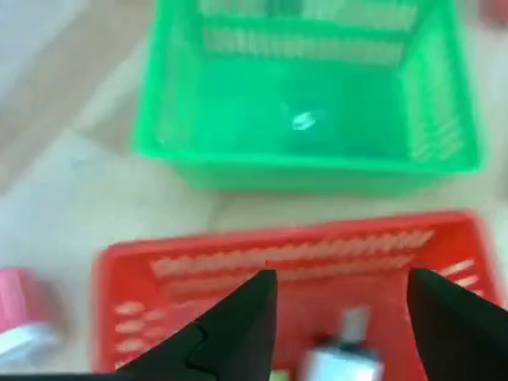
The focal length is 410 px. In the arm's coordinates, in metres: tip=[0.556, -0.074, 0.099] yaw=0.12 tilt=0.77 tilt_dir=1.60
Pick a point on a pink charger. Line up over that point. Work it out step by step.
Pink charger: pixel (5, 331)
Going straight down, the gripper lands at: (318, 342)
Error right in the picture ≈ -0.126 m
Error up in the picture ≈ -0.003 m
Picture right, in the arm's axes = (cos(yaw), sin(yaw)) = (cos(0.12), sin(0.12)) = (0.993, 0.120)
Picture up, in the arm's axes = (-sin(yaw), cos(yaw)) = (-0.120, 0.993)
Move = error right × picture right + error up × picture up = -0.126 × (0.993, 0.120) + (-0.003) × (-0.120, 0.993) = (-0.125, -0.018) m
Target = tip + move = (0.556, -0.074) + (-0.125, -0.018) = (0.431, -0.092) m
Distance to move = √((-0.125)² + (-0.018)²) = 0.126 m
Lined up already (within 0.02 m)? 0.126 ≥ 0.02, so no
